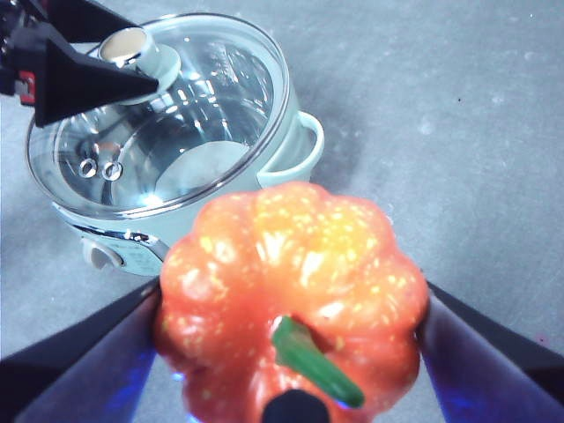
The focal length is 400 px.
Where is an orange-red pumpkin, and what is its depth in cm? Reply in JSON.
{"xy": [295, 292], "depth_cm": 9.4}
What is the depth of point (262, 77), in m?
0.396
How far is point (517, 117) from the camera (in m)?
0.442
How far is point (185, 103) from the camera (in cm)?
46.1
